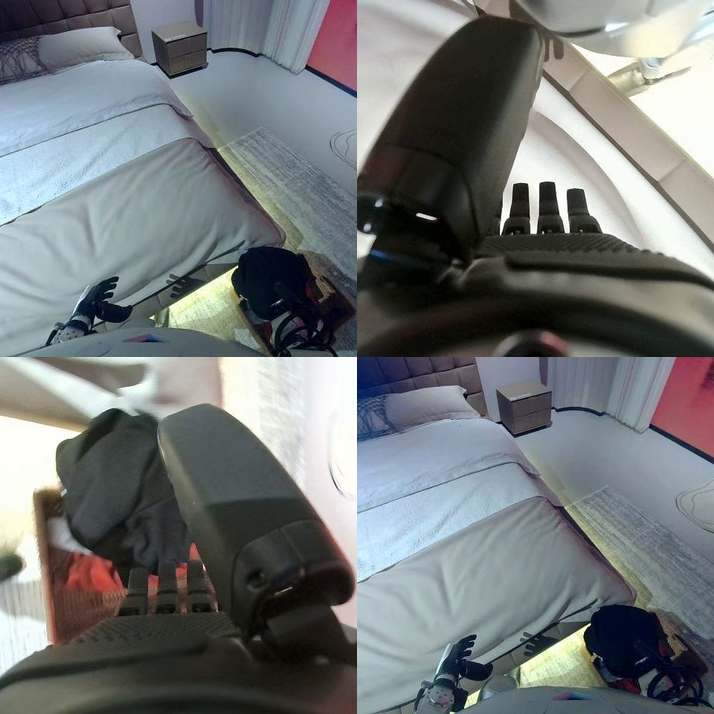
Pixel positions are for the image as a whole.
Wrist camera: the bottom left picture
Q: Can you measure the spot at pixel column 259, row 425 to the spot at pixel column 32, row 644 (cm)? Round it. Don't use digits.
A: One hundred one centimetres
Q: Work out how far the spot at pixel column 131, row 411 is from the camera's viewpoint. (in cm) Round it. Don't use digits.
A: Thirty-seven centimetres
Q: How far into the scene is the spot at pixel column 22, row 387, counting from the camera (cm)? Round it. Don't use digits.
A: Thirty-six centimetres
